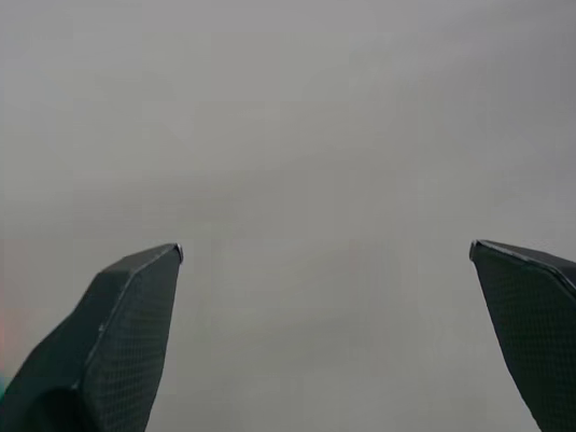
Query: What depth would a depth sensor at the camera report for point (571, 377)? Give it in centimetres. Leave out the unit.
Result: 6.7
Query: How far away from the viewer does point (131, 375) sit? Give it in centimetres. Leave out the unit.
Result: 6.9
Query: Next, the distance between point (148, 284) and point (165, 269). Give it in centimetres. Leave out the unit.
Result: 1.1
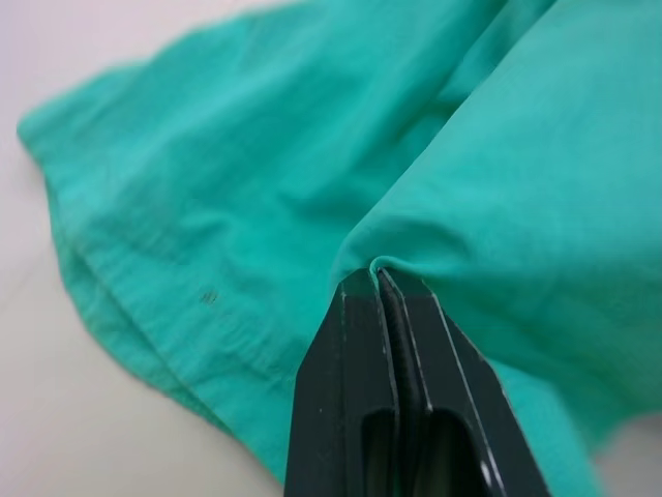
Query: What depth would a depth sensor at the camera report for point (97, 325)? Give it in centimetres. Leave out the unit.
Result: 14.9
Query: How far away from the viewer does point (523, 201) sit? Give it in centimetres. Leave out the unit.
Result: 8.7
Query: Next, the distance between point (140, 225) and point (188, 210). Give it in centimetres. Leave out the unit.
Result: 1.9
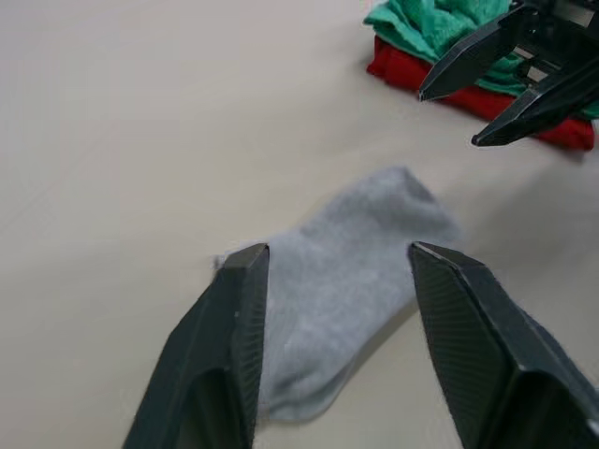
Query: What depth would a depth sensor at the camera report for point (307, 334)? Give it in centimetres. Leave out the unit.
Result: 18.4
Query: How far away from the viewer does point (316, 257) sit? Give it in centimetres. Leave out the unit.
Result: 21.6
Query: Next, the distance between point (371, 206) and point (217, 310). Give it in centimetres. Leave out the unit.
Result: 18.5
